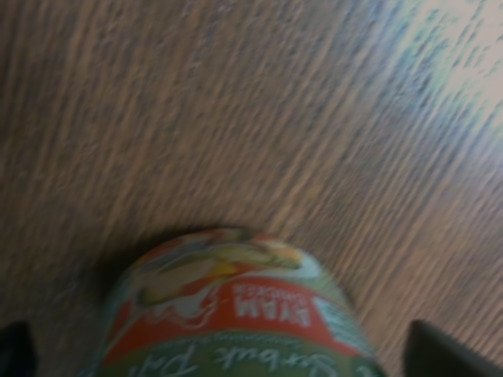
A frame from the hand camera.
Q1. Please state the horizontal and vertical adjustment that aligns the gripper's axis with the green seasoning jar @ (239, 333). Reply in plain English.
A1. The planar move that aligns the end effector with the green seasoning jar @ (239, 333) is 0 inches to the right and 1 inch up.

